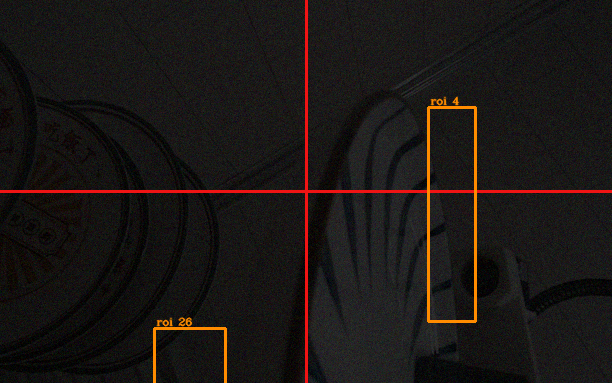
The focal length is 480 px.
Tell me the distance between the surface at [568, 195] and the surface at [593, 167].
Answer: about 5.7 centimeters
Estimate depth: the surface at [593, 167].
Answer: about 81.1 centimeters
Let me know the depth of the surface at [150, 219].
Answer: about 34.0 centimeters
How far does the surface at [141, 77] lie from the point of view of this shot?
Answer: about 64.2 centimeters
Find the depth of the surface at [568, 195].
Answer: about 80.4 centimeters
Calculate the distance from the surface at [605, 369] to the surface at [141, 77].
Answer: about 75.4 centimeters
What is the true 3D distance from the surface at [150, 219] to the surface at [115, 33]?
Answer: about 32.5 centimeters
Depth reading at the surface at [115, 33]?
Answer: about 57.6 centimeters
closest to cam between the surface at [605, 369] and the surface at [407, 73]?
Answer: the surface at [605, 369]
